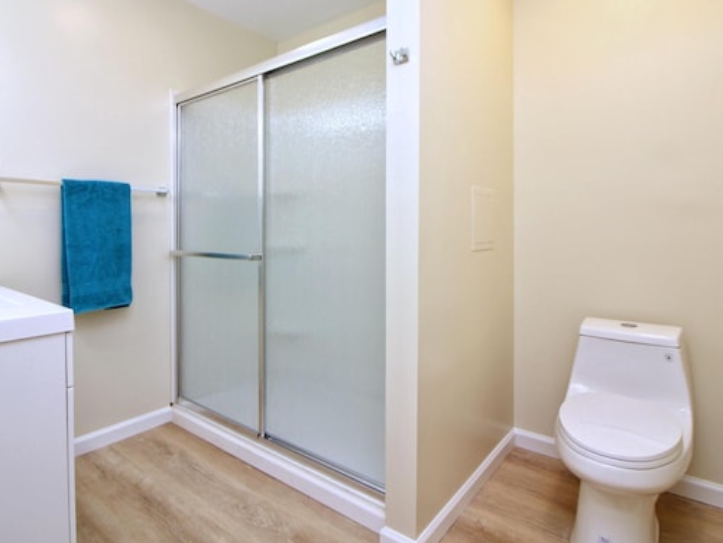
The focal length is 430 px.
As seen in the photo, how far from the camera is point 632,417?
156 cm

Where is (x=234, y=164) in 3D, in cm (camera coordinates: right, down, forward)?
(-64, -53, 210)

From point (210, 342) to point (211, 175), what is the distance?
0.89 metres

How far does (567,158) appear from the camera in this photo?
6.69ft

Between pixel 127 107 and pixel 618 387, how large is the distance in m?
2.57

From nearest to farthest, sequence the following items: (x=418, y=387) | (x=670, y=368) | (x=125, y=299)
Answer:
(x=418, y=387)
(x=670, y=368)
(x=125, y=299)

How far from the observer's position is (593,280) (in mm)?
2017

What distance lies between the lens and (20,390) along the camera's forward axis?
1025 mm

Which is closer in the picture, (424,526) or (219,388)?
(424,526)

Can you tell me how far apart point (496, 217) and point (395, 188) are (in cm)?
74

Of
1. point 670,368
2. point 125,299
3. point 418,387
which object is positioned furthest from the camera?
point 125,299

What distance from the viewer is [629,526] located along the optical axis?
4.68 feet

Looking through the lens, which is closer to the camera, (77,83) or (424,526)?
(424,526)

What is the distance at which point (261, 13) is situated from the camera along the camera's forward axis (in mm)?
2535

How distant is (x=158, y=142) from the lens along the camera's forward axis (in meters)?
2.24

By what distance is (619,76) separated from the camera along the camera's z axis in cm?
191

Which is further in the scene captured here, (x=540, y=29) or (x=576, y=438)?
(x=540, y=29)

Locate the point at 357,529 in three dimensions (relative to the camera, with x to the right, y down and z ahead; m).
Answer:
(-0.02, 0.94, 1.59)

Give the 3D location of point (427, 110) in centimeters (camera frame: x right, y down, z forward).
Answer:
(21, -52, 141)

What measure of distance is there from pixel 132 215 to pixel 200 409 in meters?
1.11

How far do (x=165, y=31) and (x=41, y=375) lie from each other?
1985 millimetres

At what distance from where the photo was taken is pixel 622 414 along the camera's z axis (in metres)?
1.58

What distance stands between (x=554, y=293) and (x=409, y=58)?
1310mm
